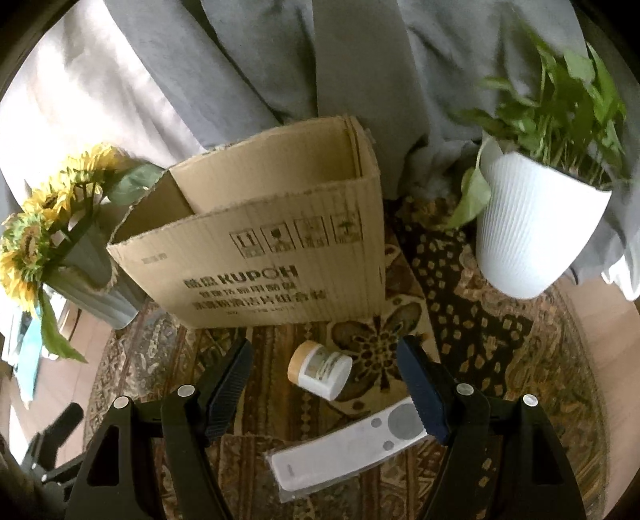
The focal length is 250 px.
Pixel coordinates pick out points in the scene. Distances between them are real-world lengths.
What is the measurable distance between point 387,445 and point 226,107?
1.152ft

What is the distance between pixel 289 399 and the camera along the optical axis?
0.649 feet

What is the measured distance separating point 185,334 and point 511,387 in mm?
358

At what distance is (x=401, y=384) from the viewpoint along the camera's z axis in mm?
188

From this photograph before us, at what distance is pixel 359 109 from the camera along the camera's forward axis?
20.1 centimetres

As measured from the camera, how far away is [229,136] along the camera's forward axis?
0.243m

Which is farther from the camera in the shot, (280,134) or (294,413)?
(280,134)

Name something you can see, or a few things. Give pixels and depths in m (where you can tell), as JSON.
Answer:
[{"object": "green plant", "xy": [528, 224], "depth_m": 0.142}, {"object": "clear sleeve", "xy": [348, 444]}]

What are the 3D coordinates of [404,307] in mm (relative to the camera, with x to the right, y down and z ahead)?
(80, 32, 236)

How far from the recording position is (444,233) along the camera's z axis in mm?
286

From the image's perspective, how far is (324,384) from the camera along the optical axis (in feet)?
0.556

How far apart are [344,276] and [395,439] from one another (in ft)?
0.433

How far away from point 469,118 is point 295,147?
17.8 cm

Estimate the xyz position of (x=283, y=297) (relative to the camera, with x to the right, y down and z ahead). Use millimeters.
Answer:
(-34, 19, 203)

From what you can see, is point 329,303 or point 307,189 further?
point 329,303

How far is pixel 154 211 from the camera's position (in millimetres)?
223

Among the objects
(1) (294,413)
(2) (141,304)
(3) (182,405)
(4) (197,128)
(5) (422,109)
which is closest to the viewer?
(3) (182,405)

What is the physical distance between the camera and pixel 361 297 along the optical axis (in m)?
0.205
